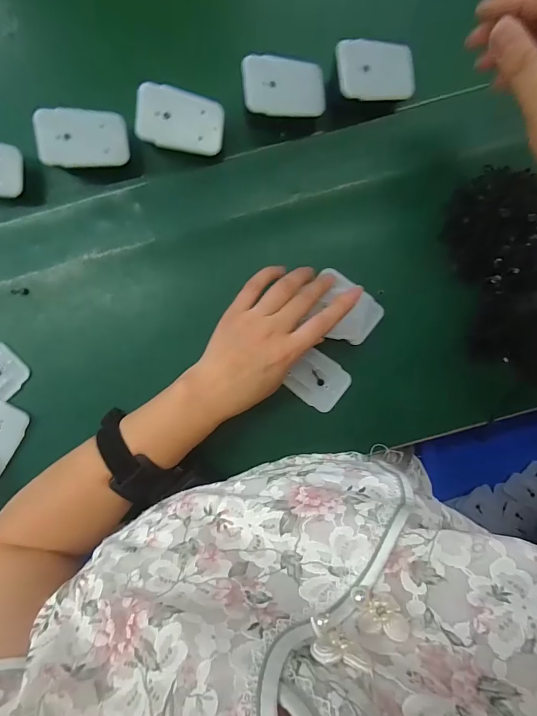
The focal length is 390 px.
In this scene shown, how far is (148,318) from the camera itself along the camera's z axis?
1.175ft

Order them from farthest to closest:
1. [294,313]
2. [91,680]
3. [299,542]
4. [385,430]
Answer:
[385,430] > [294,313] > [299,542] > [91,680]

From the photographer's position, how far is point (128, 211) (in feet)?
1.14

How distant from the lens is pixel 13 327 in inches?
13.98

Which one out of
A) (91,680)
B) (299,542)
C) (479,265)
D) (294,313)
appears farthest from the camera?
(479,265)

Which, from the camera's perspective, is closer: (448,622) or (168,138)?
(448,622)

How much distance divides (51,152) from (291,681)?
1.241 ft

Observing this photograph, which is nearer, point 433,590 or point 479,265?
point 433,590

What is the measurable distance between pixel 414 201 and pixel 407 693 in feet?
1.15

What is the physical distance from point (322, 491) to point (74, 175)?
35.0 centimetres

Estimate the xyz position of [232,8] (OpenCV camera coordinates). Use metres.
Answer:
(-0.060, -0.572, 0.630)

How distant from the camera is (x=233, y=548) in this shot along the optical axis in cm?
21.6

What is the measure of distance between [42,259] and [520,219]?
1.418ft

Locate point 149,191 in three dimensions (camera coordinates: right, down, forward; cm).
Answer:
(-10.6, -14.8, 34.3)

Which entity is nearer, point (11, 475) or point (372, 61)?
point (372, 61)

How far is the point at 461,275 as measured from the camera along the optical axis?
0.35 meters

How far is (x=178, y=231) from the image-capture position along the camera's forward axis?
348 millimetres

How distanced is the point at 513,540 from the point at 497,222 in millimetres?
271

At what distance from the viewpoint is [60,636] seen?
18.5 centimetres

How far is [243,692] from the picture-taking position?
14.3 cm

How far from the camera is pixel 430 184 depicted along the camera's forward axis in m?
0.34

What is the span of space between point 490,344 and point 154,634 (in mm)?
342

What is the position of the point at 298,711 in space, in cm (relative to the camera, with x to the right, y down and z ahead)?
(1.1, 12.5, 13.6)
